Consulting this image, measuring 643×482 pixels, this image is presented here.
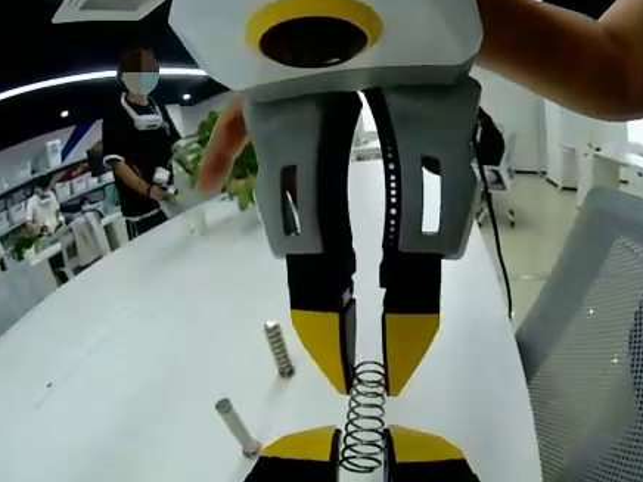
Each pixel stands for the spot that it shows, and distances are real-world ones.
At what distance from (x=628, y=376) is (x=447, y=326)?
19.1cm

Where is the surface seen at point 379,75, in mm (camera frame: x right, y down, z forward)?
(16, -51, 84)

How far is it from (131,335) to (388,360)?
0.44 m

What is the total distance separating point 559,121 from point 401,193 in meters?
4.95

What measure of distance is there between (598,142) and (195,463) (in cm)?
435.4

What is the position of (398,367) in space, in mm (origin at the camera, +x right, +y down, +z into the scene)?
(29, 49, 111)

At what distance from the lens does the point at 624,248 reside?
14.9 cm

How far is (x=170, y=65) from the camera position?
151.34 inches

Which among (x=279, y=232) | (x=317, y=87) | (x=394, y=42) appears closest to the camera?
(x=394, y=42)

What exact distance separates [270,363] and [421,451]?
0.790 feet

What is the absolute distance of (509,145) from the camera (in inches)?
100.06

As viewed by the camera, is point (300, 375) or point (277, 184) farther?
point (300, 375)

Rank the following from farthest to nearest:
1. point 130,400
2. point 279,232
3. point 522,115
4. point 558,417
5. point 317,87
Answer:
1. point 522,115
2. point 130,400
3. point 558,417
4. point 279,232
5. point 317,87

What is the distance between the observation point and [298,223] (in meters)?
0.12

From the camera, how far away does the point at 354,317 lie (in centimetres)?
13.2

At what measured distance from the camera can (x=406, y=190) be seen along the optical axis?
0.10m

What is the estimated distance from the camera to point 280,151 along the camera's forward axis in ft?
0.36

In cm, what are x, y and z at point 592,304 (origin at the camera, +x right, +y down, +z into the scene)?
(21.2, 4.3, 17.4)

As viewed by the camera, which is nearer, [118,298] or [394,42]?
[394,42]

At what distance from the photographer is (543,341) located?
0.22 m

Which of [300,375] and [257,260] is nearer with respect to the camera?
[300,375]

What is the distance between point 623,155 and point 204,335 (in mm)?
3823

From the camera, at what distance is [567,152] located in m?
3.37
